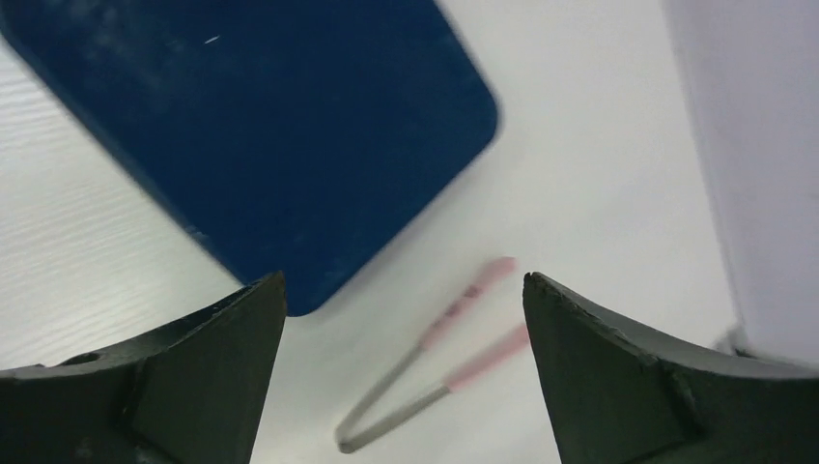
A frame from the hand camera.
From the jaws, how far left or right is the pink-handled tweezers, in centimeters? right 8cm
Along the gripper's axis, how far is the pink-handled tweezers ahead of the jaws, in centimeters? 11cm
